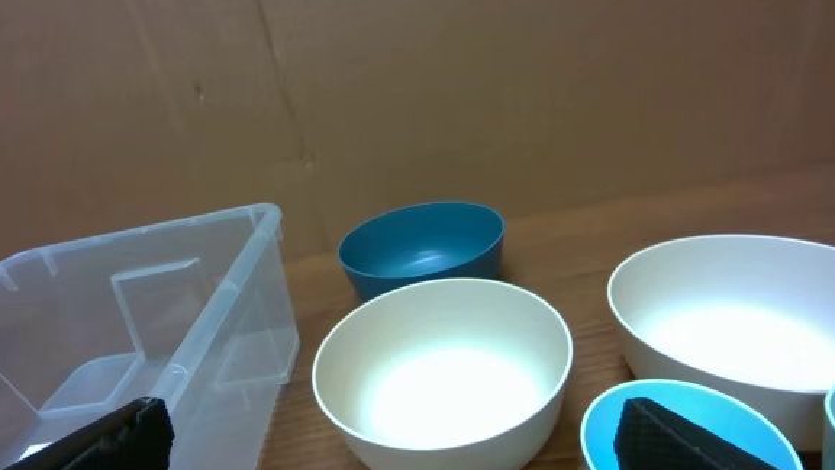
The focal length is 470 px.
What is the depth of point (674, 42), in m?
0.525
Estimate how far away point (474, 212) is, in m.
0.523
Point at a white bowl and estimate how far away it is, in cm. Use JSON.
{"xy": [444, 361], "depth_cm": 38.0}
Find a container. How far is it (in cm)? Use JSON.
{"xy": [116, 318], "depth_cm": 47.3}
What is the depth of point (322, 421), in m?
0.363
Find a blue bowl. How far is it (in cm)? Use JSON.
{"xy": [428, 241], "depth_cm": 55.8}
